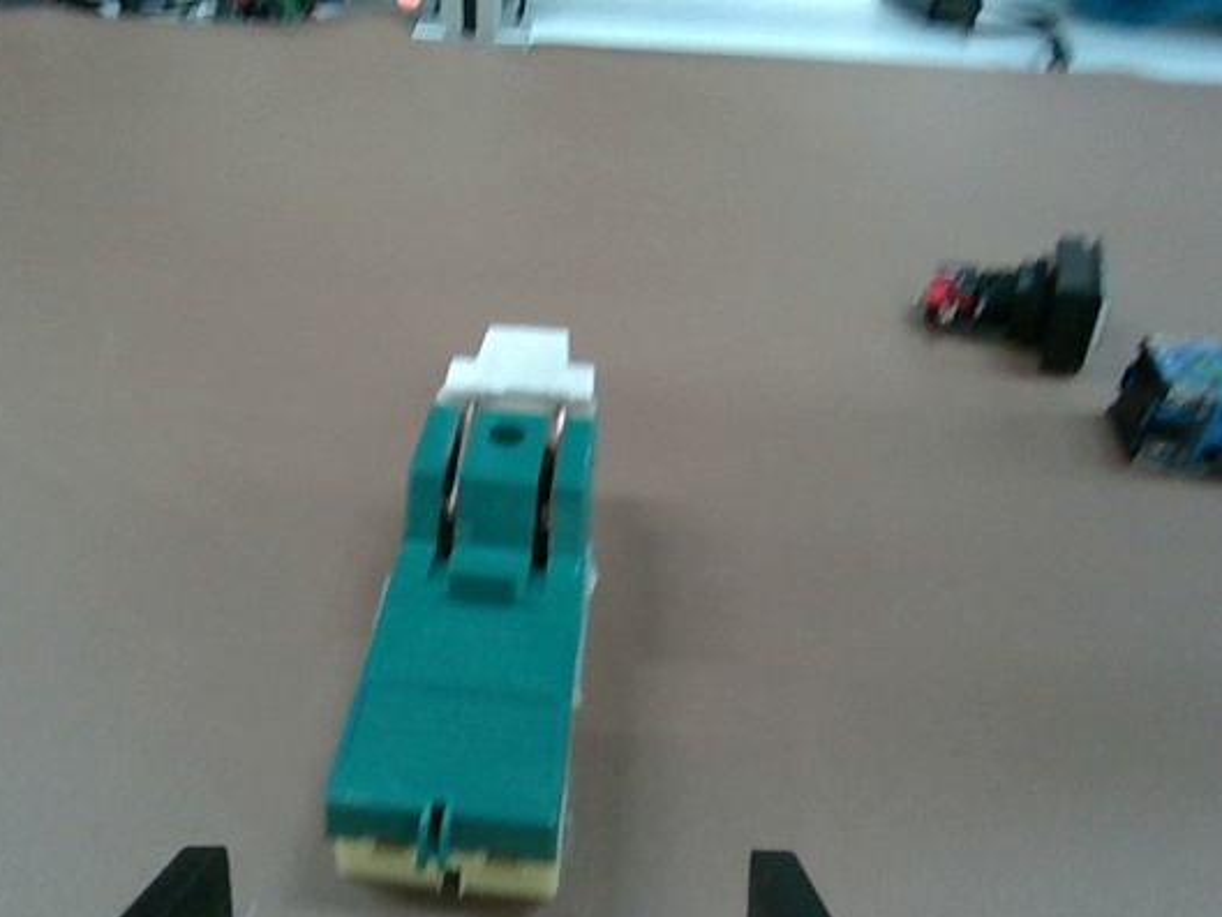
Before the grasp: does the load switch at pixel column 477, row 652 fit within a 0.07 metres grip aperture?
yep
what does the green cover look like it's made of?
hard plastic
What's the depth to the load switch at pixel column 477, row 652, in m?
0.184 metres.
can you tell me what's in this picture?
a green electrical switch with a white end lies on a plain brownish surface, with a black part with a bit of red and a blue component off to the right, and two dark gripper tips at the bottom edge.
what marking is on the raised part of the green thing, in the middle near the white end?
a dark round spot
